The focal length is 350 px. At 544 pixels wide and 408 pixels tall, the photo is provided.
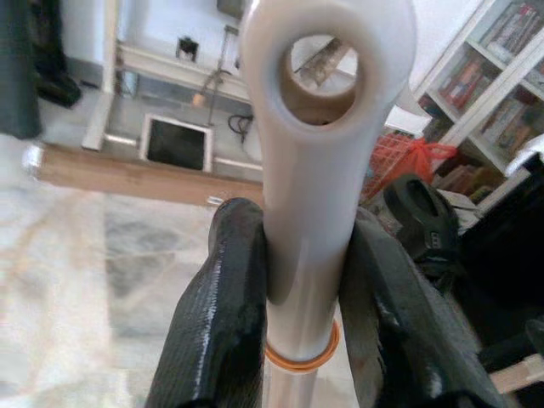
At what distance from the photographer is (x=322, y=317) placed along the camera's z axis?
94mm

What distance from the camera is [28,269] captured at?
0.806 meters

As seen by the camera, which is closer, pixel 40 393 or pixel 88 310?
pixel 40 393

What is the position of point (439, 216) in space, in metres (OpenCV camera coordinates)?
(0.453, 0.038, 0.962)

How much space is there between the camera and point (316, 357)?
10.5 cm

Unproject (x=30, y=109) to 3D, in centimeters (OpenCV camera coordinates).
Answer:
(-70.0, -26.5, 97.7)

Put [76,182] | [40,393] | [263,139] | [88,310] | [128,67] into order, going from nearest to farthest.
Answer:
[263,139]
[40,393]
[88,310]
[76,182]
[128,67]

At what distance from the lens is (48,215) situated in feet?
2.962

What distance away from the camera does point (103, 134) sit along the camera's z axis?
1.078m

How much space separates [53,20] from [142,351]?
3.303 feet

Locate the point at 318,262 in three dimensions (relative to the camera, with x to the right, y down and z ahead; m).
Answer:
(0.010, 0.014, 0.078)

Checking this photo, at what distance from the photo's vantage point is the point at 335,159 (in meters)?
0.062

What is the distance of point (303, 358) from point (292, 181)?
0.063 meters

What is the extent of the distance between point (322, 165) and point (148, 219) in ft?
3.380

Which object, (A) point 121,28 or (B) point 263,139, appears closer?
(B) point 263,139

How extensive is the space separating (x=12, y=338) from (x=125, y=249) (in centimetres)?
30.1

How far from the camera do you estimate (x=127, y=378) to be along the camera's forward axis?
74.0cm

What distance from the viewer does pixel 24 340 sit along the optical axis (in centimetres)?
71.3

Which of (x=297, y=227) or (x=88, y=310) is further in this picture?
(x=88, y=310)

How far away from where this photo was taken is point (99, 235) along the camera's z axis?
3.027ft

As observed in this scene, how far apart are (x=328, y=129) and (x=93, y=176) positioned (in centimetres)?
105.3

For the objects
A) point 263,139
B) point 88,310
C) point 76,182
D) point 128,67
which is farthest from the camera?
point 128,67

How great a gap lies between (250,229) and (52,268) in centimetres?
93.0
